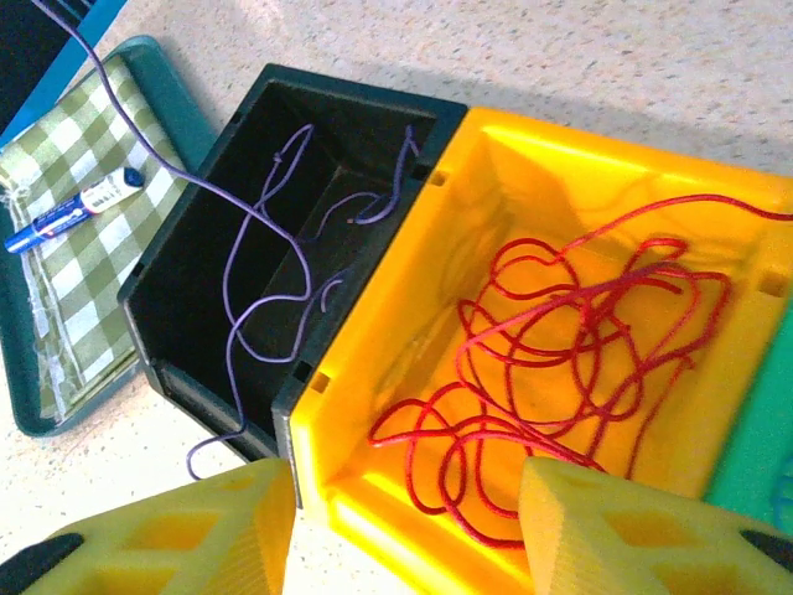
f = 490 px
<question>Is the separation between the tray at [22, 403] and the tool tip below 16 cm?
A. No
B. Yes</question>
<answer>A.</answer>
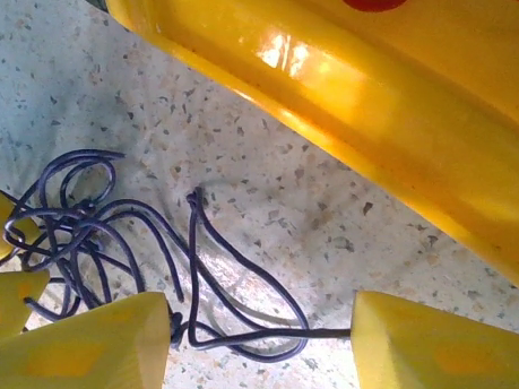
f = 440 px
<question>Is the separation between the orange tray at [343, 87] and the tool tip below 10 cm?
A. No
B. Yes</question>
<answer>B.</answer>
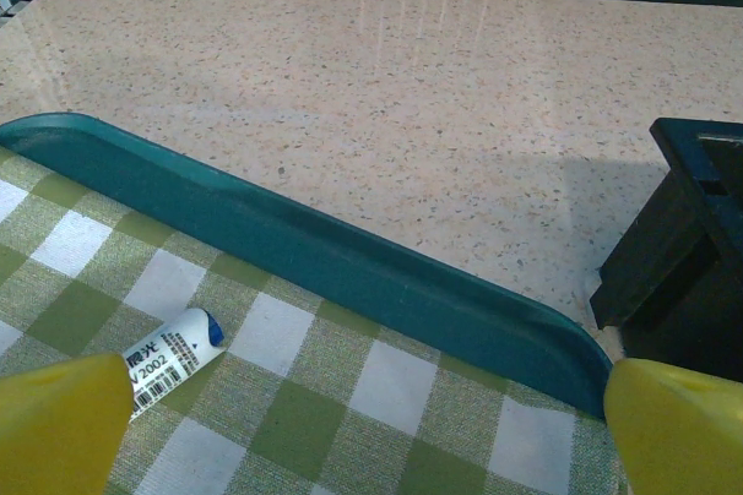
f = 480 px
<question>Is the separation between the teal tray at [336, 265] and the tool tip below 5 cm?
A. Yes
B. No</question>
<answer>B.</answer>
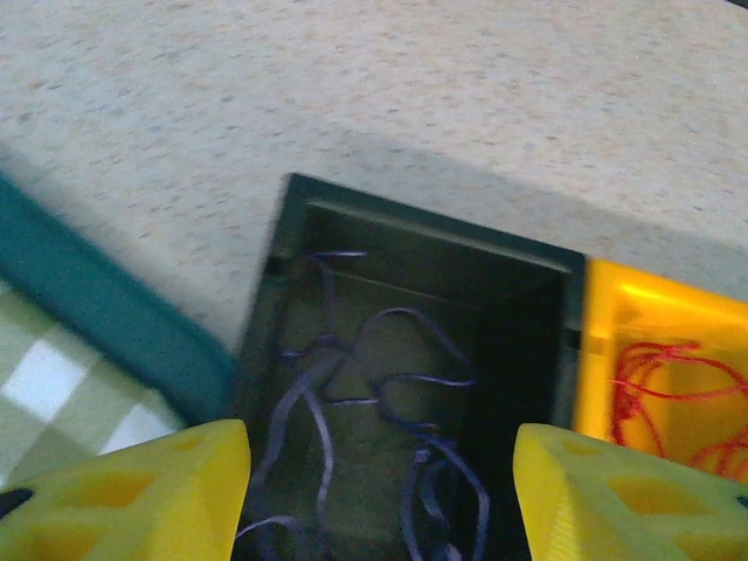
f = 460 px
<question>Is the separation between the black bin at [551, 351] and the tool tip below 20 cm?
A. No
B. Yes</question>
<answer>B.</answer>
